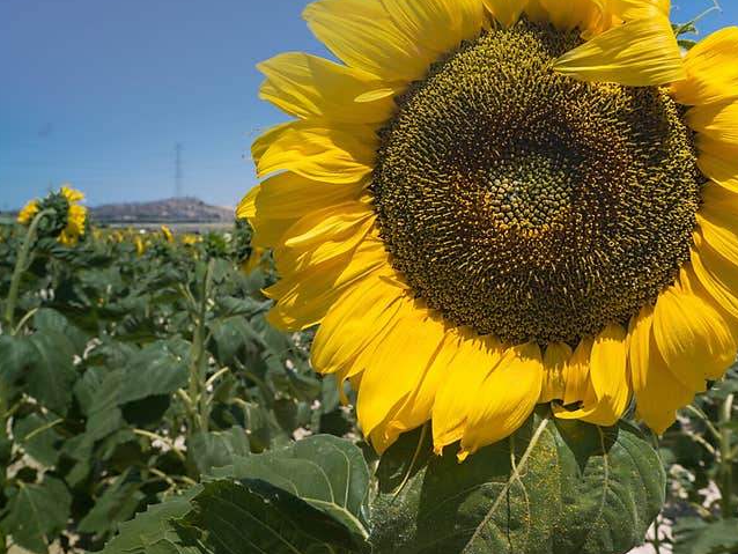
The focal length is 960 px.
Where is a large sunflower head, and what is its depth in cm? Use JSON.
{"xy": [522, 189], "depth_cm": 43.3}
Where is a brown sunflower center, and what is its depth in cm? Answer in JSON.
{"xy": [533, 190], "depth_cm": 43.2}
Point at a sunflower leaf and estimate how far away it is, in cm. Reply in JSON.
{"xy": [507, 518], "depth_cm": 40.1}
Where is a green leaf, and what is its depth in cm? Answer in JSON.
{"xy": [249, 521], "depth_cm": 47.4}
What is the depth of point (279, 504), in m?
0.49
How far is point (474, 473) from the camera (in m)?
0.41
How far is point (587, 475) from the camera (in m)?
0.41
